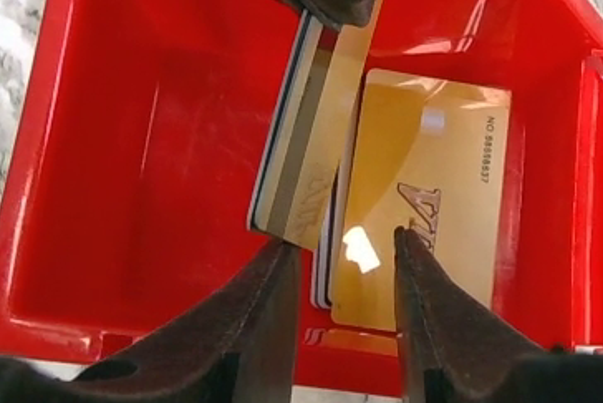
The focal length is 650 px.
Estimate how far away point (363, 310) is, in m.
0.221
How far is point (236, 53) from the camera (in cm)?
24.5
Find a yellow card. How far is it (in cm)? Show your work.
Location: (431, 135)
Edges: (349, 195), (497, 218)
Size in pixels = √((497 - 349)² + (218 - 195)²) = 150 px
Physical size ≈ 5.3 cm
Distance from the camera = focal length · physical size / size in pixels = 650 · 5.3 / 150 = 23.0 cm
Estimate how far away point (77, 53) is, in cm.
17.3
